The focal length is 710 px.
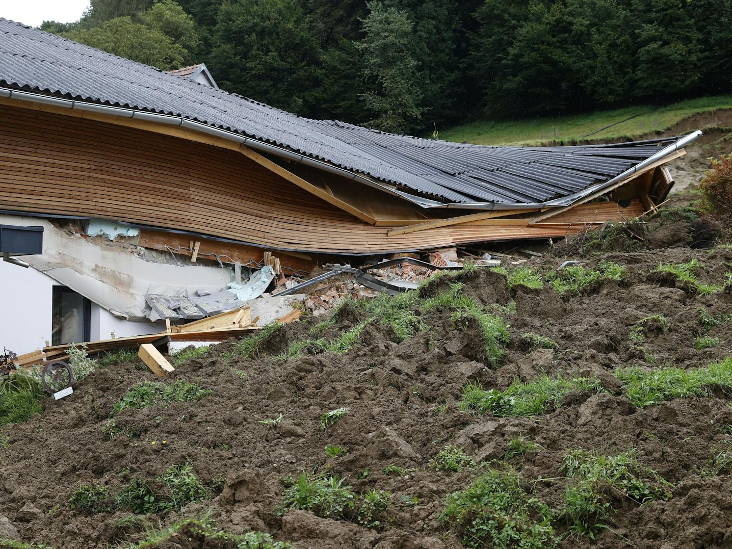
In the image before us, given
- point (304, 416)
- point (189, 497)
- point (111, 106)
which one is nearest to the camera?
point (189, 497)

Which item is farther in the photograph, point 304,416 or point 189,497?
point 304,416

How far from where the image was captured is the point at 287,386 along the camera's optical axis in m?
6.47

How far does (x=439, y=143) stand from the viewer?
2090 centimetres

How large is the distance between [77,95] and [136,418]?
5505 millimetres

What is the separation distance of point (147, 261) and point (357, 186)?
4.53 m

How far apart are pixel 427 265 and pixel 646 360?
23.3 ft

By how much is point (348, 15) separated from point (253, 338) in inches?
1548

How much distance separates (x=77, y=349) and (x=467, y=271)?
5103 millimetres

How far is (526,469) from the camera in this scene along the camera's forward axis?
428cm

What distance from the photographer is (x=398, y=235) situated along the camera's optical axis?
13.9 m

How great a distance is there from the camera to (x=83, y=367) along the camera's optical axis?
8.83 meters

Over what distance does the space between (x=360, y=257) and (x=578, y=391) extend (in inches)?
348

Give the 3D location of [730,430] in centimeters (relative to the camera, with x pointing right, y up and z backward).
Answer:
(222, -95, -435)

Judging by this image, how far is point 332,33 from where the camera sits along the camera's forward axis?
44.7m

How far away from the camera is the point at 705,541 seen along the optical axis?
3.41 meters

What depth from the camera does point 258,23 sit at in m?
41.9

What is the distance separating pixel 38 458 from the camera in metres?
6.19

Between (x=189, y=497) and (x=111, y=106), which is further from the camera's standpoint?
(x=111, y=106)

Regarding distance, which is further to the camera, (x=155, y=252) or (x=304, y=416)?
(x=155, y=252)

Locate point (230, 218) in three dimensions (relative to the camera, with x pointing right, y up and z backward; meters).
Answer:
(-2.34, 0.96, -12.31)

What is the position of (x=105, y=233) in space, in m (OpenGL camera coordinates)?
(-4.05, 0.64, -11.07)

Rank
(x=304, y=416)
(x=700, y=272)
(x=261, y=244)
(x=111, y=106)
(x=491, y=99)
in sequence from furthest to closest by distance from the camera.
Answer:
1. (x=491, y=99)
2. (x=261, y=244)
3. (x=111, y=106)
4. (x=700, y=272)
5. (x=304, y=416)
